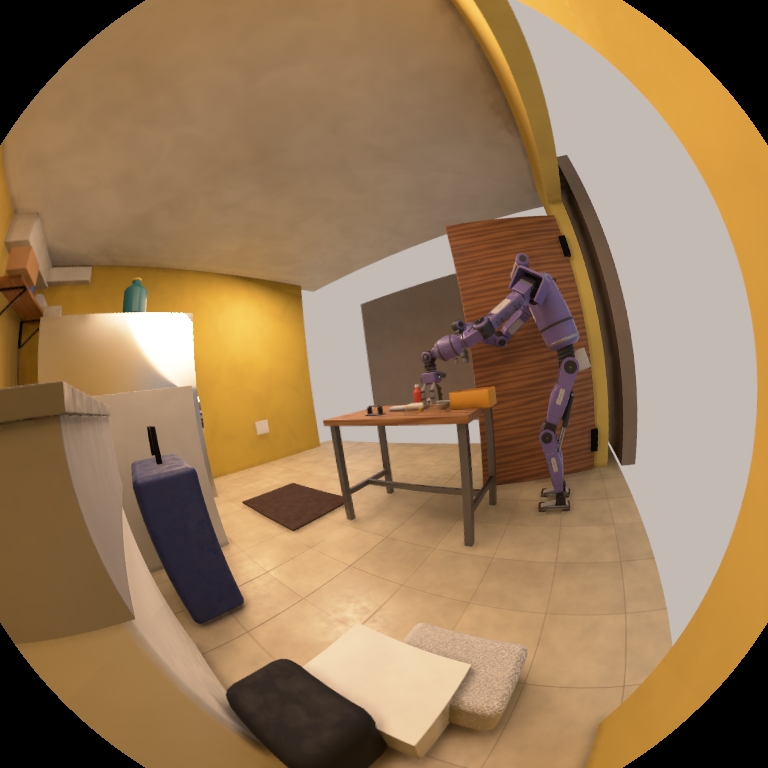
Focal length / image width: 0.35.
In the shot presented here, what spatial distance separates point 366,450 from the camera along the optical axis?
366.5 cm

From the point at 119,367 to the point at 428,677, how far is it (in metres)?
2.815

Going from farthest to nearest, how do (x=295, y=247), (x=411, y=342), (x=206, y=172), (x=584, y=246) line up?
1. (x=411, y=342)
2. (x=295, y=247)
3. (x=584, y=246)
4. (x=206, y=172)

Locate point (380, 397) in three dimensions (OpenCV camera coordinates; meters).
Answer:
(-0.076, 0.291, 5.876)

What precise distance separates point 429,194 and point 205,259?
2.699 m

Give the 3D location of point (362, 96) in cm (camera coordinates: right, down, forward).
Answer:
(-13.4, -179.2, 101.3)

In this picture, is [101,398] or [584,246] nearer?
[101,398]

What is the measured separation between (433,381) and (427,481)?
47.73 inches

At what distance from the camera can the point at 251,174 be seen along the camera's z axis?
154.1 centimetres

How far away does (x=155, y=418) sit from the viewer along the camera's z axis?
45.08 inches

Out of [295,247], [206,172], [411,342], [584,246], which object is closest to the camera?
[206,172]

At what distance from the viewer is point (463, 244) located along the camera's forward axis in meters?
1.859

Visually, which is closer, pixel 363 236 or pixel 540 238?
pixel 540 238

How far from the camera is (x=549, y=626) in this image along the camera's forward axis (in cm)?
54.9

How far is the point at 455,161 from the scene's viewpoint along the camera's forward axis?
5.675 feet

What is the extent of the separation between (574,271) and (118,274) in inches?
181.37

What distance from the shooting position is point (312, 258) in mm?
3355

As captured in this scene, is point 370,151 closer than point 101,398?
No

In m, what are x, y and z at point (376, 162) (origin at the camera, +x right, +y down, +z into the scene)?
(-0.061, -1.811, 1.714)

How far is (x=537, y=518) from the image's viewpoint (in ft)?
4.224

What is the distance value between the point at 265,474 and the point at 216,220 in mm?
2857

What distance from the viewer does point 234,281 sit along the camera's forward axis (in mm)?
3265

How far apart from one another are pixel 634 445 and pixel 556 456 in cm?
99.1
